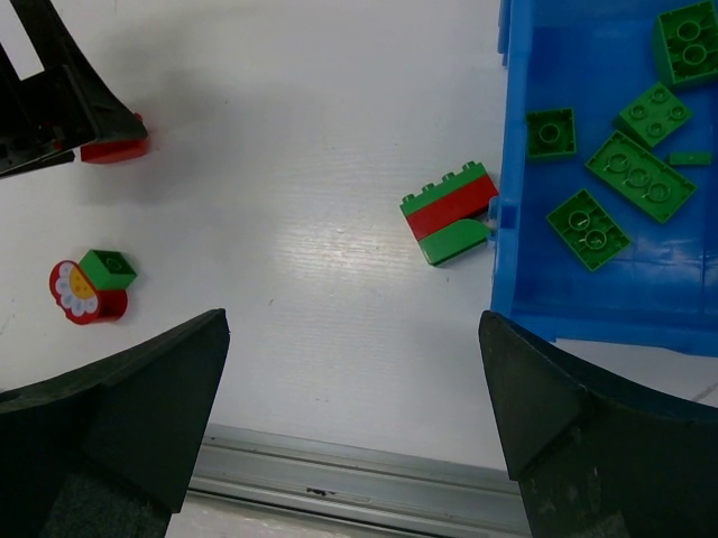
**In the actual world, the point at [604, 334] is how far from the point at [347, 308]? Use cm.**
around 18.2cm

**Checking: how far is the point at [283, 235] from my camera right now? Use cm.**
around 36.5cm

**What's the distance to the point at [347, 308] from the camera position? Use cm.**
around 35.0cm

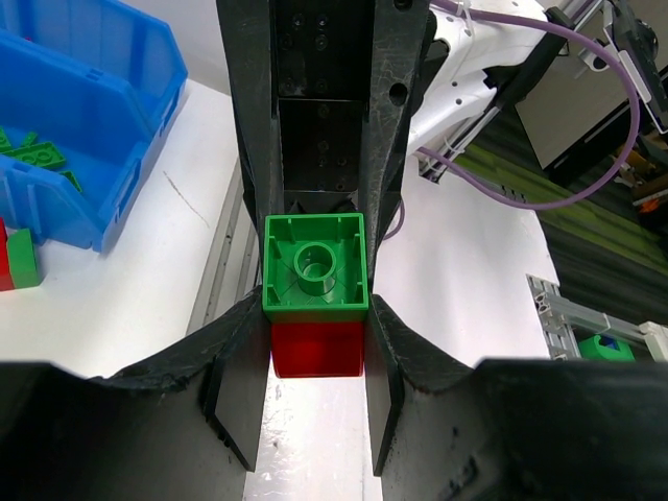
**In the actual world, the point at [538, 323] is how far from the point at [314, 149]? Use cm.**
around 66.3cm

**Checking: how far is the point at [576, 36] from my camera right now? Use cm.**
around 39.5cm

**What's the distance to the point at [314, 149] from the camera position? Use cm.**
around 20.3cm

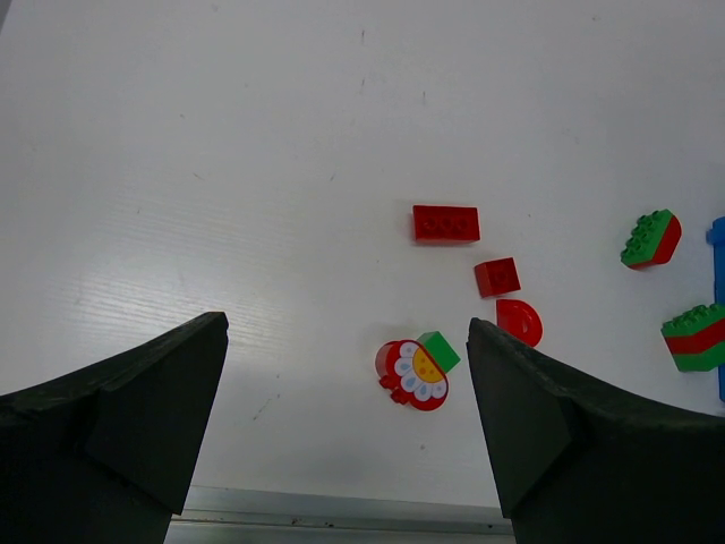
**In the actual world, the point at [493, 138] is how far from the point at [576, 341]? Use cm.**
around 22.2cm

**Checking: how far is the point at [409, 382] from my camera right now? Use cm.**
around 35.9cm

**What's the distance to the point at [693, 305] from the camera position? Use cm.**
around 48.6cm

